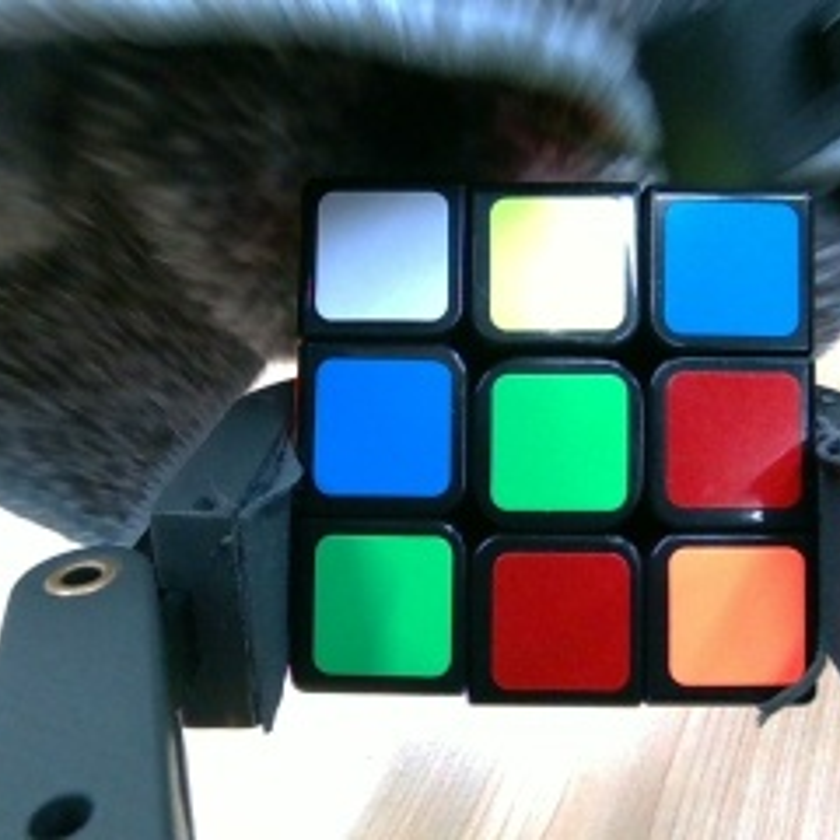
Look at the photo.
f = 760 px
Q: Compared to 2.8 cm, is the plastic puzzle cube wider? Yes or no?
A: Yes.
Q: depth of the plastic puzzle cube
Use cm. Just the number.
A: 9
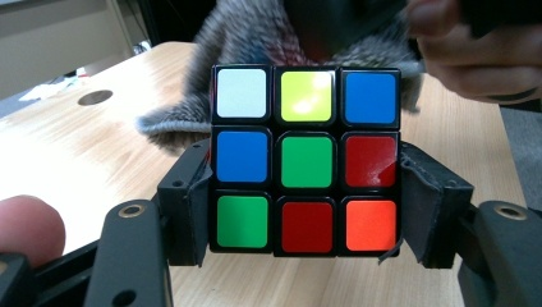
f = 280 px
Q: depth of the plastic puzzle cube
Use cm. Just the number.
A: 9
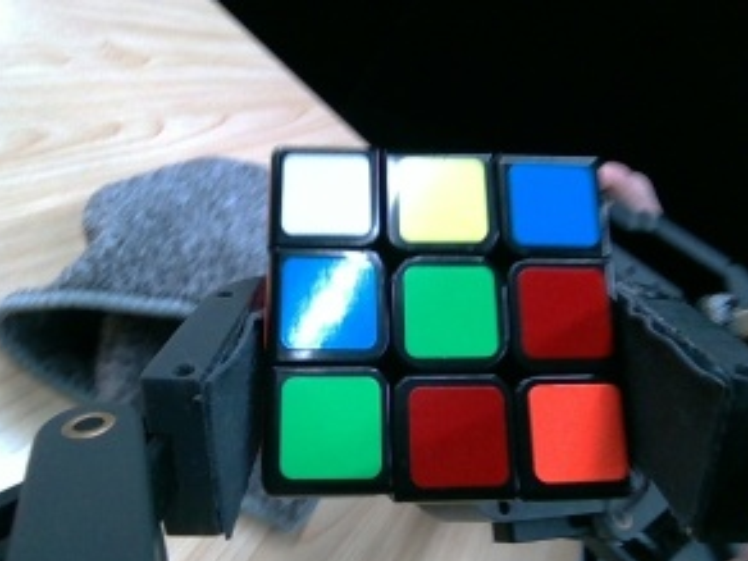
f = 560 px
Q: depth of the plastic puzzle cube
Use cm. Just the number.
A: 9
